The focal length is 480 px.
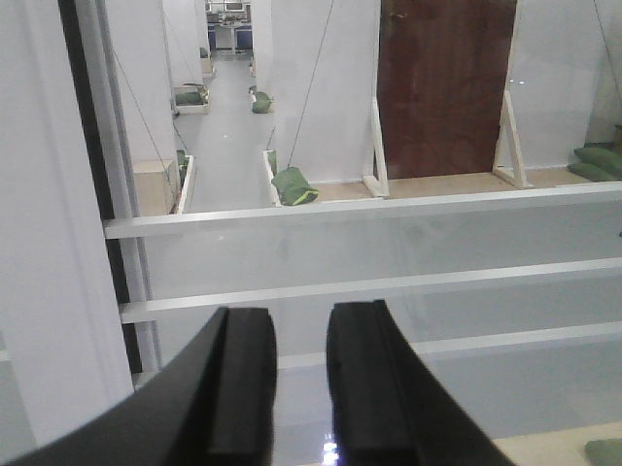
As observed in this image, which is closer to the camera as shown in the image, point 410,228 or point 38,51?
point 38,51

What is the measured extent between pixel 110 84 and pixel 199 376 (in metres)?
0.285

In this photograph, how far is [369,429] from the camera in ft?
0.240

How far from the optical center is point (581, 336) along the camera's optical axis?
0.424 meters

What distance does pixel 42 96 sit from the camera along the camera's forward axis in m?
0.290

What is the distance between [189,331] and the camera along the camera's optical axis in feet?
1.151

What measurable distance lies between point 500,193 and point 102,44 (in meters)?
0.322

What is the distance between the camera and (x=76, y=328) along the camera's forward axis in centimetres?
34.2

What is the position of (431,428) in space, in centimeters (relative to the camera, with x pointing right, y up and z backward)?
(2.0, -3.2, -7.3)

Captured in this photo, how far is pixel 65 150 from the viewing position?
29.7cm

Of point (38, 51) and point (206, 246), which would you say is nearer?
point (38, 51)

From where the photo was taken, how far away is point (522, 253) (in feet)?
1.231

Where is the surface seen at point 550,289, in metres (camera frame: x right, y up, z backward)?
(0.203, -0.061, -0.393)

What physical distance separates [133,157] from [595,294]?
38.5 centimetres

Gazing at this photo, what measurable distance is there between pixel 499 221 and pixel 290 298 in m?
0.179

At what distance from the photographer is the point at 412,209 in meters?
0.399
